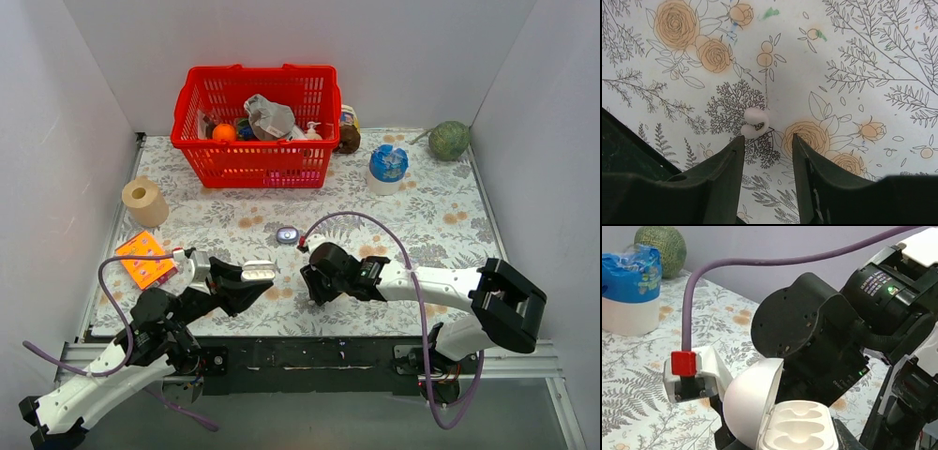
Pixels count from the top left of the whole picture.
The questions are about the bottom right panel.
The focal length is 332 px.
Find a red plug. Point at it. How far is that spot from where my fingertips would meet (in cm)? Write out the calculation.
Where the fingertips would meet: pixel (800, 424), depth ≈ 14.9 cm
Red plug: pixel (685, 362), depth ≈ 25.5 cm
Ahead = object depth - fingertip depth = 25.5 - 14.9 = 10.6 cm
Right of the fingertips ≈ -8.9 cm
Down from the fingertips ≈ -3.5 cm
Distance = √(ahead² + right² + down²) = √(10.6² + (-8.9)² + (-3.5)²) = 14.3 cm
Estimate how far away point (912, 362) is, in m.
0.50
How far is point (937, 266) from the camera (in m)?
0.27
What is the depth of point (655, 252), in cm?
57.2
